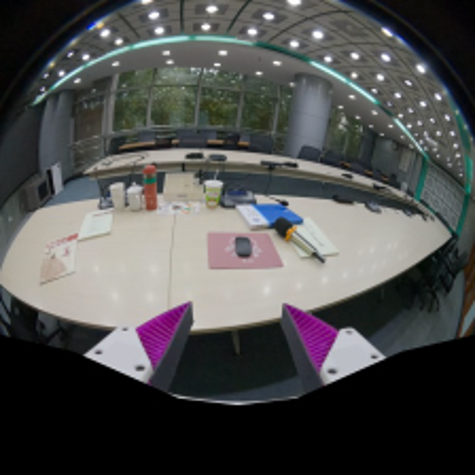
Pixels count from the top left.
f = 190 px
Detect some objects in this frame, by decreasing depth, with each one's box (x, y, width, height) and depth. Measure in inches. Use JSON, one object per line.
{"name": "black conference phone", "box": [365, 201, 17, 13], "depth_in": 53.3}
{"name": "black conference phone", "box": [221, 187, 36, 21], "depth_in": 39.3}
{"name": "blue folder", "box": [254, 204, 49, 23], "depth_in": 36.0}
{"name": "white notebook", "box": [293, 218, 46, 39], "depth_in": 34.3}
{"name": "green and white cup", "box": [204, 180, 19, 28], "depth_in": 33.5}
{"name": "red thermos bottle", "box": [142, 165, 15, 45], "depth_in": 30.7}
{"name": "white bottle", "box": [127, 182, 15, 30], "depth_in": 30.3}
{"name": "black and orange microphone", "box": [274, 218, 50, 45], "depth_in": 29.6}
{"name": "white notebook", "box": [78, 208, 34, 32], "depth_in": 26.9}
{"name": "black computer mouse", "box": [235, 238, 17, 19], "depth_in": 26.7}
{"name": "red mouse pad", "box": [208, 233, 76, 36], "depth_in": 25.5}

